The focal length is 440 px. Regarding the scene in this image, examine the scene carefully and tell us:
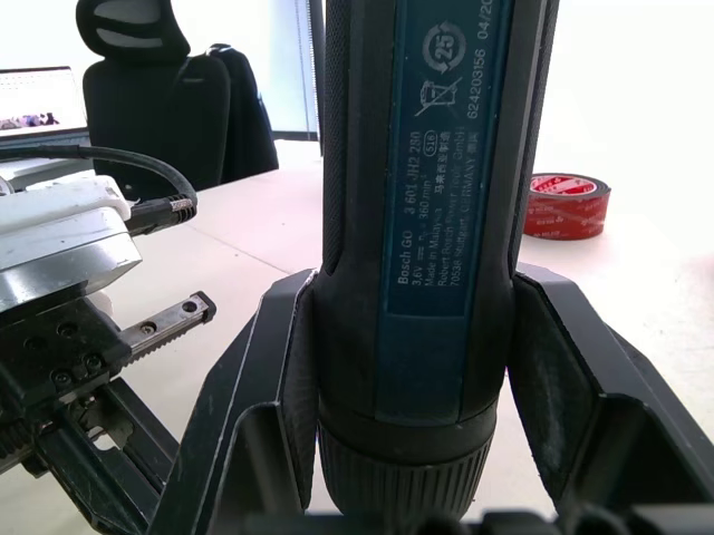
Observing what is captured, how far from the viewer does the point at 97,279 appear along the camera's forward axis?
0.109 meters

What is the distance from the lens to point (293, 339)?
0.226 ft

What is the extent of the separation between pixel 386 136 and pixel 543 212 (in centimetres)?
45.0

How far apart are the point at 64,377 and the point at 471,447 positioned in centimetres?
11.4

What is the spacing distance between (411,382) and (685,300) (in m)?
0.386

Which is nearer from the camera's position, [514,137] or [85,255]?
[514,137]

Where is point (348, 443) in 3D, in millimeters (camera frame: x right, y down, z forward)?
(-2, 35, 85)

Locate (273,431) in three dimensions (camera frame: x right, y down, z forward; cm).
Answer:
(-1.1, 2.3, 6.0)

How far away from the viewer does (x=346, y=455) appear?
86mm

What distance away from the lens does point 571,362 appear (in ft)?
0.200

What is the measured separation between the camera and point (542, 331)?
0.069 m

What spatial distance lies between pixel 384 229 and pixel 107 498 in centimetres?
11.8

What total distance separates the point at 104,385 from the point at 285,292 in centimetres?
9.1

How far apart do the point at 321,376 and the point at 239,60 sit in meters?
1.113

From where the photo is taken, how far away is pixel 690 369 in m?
0.280

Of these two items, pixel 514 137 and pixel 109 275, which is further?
pixel 109 275

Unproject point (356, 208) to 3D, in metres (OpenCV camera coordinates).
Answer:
(0.000, -0.008, 0.068)

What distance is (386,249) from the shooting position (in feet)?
0.223

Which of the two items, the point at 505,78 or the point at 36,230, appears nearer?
the point at 505,78

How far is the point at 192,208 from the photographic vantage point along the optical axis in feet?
0.468

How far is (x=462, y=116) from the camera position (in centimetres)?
6.2
